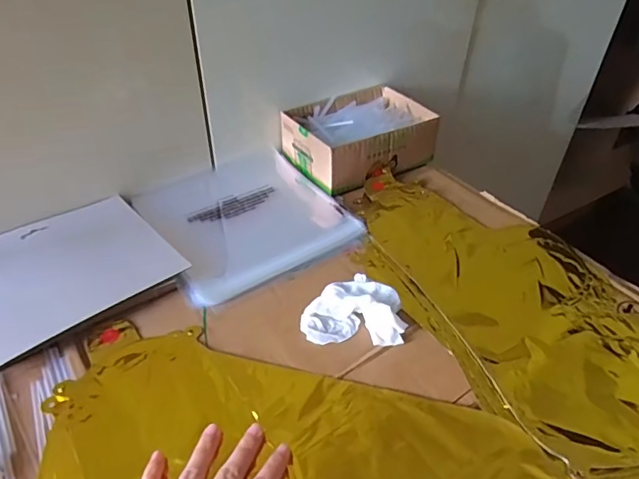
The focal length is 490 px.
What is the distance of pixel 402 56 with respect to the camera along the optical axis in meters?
0.818

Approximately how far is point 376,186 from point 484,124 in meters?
1.044

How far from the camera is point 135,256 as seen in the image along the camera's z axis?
1.713 ft

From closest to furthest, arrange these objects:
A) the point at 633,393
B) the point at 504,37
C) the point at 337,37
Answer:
1. the point at 633,393
2. the point at 337,37
3. the point at 504,37

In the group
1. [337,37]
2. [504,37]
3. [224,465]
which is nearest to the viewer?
[224,465]

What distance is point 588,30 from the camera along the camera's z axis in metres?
1.105

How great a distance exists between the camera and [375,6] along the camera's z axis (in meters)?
0.772

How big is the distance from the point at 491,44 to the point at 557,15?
219mm

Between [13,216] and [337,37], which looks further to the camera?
[13,216]

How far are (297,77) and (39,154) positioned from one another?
49.6 centimetres

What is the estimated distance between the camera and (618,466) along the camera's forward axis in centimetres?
36.6

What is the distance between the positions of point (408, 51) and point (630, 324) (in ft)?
1.802

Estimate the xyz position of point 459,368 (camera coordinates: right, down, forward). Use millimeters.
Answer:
(126, 116, 431)

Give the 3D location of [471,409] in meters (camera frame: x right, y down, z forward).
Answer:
(0.128, 0.143, 0.401)

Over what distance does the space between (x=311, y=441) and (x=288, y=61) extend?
614 mm

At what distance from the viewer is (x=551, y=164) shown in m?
1.373

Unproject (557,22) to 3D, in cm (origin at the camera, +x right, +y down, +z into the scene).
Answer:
(58.2, -53.2, 115.9)

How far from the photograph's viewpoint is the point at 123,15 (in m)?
0.785

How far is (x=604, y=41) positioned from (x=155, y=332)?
116.5 centimetres

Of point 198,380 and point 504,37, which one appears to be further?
point 504,37

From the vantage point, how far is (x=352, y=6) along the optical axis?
2.534 feet

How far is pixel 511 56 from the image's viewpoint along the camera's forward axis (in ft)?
4.329
